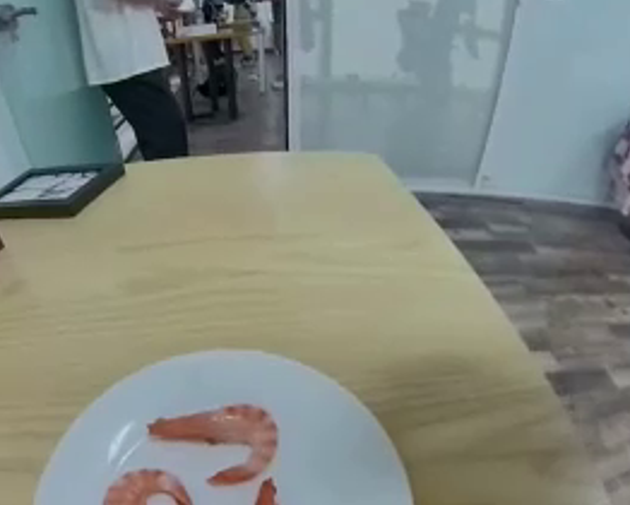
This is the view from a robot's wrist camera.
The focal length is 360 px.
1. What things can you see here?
I can see shrimp on a white plate, a wooden table, a dark-framed object, a person standing, and frosted glass panels.
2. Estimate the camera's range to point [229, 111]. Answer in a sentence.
As far as I can tell, point [229, 111] is 3483 millimetres from the camera.
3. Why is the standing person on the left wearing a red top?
The top is white, not red.
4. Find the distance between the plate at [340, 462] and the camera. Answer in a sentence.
The plate at [340, 462] lies at roughly 133 millimetres from the camera.
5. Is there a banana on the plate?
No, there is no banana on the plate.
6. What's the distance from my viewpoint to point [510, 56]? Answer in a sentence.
In this image, the depth of point [510, 56] is roughly 1863 millimetres.
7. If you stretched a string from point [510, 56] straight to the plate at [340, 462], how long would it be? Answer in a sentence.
The plate at [340, 462] lies at a distance from point [510, 56] of about 2335 millimetres.
